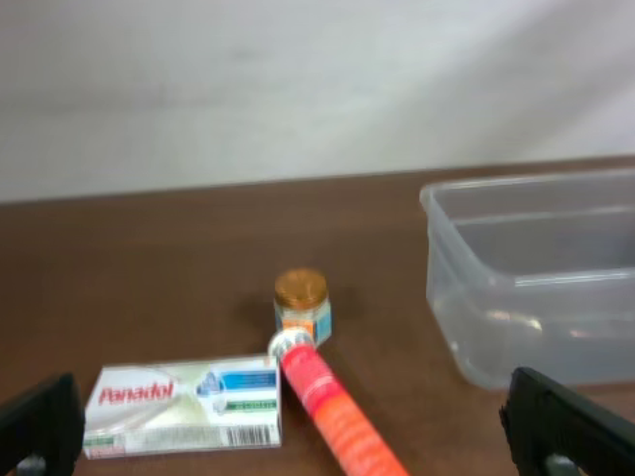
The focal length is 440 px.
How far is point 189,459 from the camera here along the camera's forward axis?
0.261 m

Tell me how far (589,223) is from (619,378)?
0.427ft

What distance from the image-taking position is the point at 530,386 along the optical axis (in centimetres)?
8.8

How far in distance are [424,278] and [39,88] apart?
52.8 centimetres

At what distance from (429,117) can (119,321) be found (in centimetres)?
46.4

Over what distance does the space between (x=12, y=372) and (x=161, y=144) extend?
0.354 m

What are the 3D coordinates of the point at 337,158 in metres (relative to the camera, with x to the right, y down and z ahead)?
(0.028, -0.113, 0.624)

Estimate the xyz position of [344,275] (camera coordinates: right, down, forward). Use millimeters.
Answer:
(25, 36, 422)

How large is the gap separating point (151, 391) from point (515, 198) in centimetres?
30.6

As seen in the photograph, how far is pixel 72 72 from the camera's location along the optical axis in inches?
21.17

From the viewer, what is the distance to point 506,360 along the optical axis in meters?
0.282

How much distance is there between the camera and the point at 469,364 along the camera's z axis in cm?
29.3

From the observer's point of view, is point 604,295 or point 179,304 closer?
point 604,295

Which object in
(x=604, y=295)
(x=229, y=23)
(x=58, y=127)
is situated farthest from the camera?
(x=58, y=127)

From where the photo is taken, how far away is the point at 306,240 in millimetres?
479

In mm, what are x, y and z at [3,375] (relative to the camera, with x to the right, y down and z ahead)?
(-244, 107, 324)

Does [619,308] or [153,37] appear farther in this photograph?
[153,37]

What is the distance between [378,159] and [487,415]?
41.4 cm

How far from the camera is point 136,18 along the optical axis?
514mm

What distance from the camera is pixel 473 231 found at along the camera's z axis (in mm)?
367

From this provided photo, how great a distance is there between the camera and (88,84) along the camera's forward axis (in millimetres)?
547

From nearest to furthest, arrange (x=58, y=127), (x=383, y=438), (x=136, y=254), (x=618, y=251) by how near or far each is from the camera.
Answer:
(x=383, y=438), (x=618, y=251), (x=136, y=254), (x=58, y=127)

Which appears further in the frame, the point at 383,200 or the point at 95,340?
the point at 383,200
